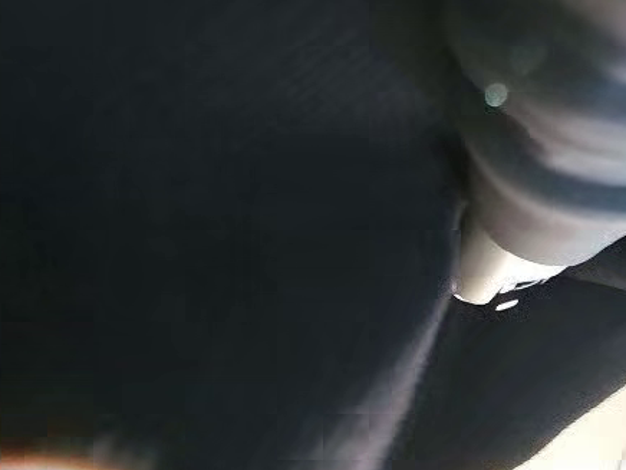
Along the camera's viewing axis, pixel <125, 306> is 7.0 cm out.
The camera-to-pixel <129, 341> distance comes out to 7.0 cm.
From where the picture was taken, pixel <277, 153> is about 7.7 cm away.
